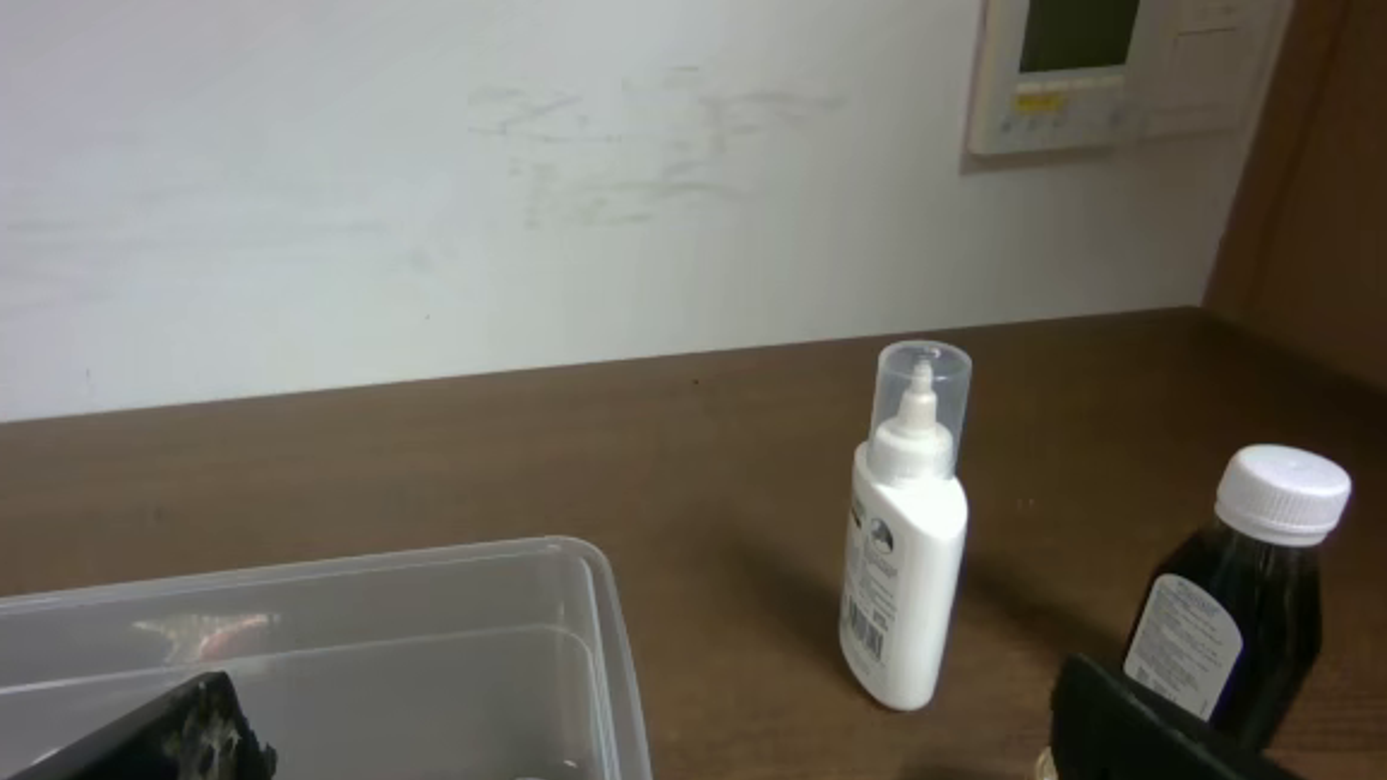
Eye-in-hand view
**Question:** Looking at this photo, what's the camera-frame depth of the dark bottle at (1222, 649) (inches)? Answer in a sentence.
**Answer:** From the viewpoint of this photo, the dark bottle at (1222, 649) is 10.1 inches away.

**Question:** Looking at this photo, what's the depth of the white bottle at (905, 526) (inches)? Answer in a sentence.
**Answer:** From the viewpoint of this photo, the white bottle at (905, 526) is 10.6 inches away.

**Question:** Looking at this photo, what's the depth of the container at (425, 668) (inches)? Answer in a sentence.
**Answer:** From the viewpoint of this photo, the container at (425, 668) is 10.8 inches away.

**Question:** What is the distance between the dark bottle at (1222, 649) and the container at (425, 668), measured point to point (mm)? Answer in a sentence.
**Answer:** From the dark bottle at (1222, 649) to the container at (425, 668) it is 270 millimetres.

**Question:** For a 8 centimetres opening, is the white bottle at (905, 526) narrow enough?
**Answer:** Yes

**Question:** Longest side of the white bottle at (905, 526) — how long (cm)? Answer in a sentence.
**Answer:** Physically, the white bottle at (905, 526) is about 14.4 centimetres in length.

